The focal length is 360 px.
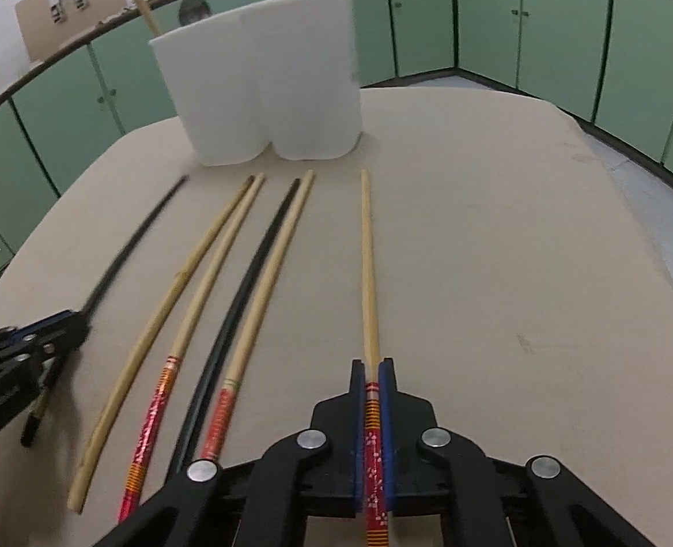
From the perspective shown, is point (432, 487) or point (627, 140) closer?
point (432, 487)

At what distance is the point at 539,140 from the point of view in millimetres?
232

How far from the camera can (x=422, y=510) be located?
0.065 metres

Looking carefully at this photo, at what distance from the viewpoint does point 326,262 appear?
0.582 feet

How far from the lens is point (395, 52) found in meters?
1.584

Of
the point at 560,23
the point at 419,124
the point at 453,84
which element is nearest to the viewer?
the point at 419,124

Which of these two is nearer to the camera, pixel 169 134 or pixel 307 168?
pixel 307 168

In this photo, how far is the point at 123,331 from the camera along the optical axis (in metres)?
0.170

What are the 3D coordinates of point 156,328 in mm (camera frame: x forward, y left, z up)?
(165, 94, -28)

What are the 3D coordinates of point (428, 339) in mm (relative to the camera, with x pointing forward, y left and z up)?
(138, -37, -27)

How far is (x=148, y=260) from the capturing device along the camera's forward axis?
0.208 m

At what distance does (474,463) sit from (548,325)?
8.9 cm

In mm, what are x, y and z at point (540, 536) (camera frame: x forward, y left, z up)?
(47, -39, -53)

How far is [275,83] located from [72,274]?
0.682 ft

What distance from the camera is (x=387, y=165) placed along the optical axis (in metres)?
0.231

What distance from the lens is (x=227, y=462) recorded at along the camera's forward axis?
0.116 metres

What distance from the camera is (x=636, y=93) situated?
857 millimetres

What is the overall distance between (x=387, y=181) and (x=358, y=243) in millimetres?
59

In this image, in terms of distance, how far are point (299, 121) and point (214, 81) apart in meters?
0.071

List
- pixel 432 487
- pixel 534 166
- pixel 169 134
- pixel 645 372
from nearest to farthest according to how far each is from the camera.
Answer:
1. pixel 432 487
2. pixel 645 372
3. pixel 534 166
4. pixel 169 134

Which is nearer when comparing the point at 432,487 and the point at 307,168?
the point at 432,487

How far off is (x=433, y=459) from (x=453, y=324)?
77 millimetres

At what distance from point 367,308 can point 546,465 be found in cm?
10.1
